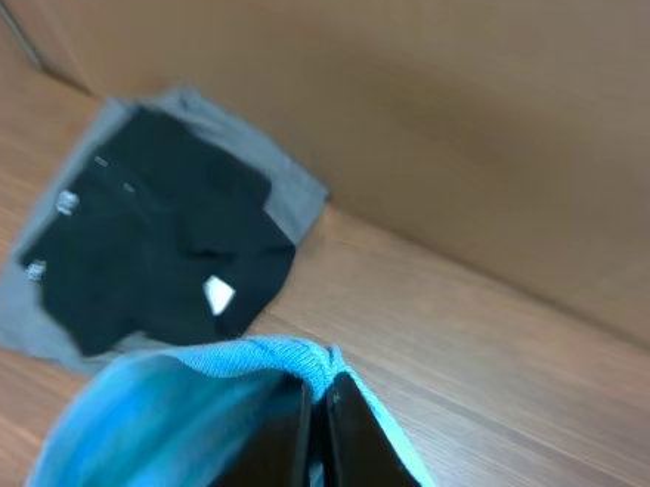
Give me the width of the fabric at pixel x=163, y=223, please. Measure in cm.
22 cm
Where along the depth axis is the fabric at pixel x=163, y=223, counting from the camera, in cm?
46 cm
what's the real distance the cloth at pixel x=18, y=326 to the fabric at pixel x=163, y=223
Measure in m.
0.17 m
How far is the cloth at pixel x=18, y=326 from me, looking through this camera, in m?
0.46 m
